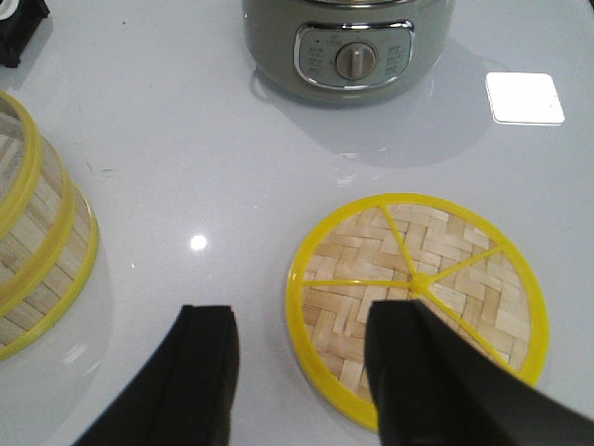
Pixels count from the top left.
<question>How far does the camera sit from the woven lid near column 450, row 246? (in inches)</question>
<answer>16.2 in.</answer>
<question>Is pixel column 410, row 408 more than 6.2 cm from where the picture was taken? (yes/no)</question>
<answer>Yes.</answer>
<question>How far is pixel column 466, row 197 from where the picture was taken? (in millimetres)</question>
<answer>477 mm.</answer>
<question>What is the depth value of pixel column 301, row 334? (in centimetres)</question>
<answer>38.1 cm.</answer>
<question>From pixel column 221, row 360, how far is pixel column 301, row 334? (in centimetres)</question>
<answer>30.1 cm.</answer>
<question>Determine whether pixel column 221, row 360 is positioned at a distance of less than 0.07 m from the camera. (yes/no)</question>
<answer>No.</answer>
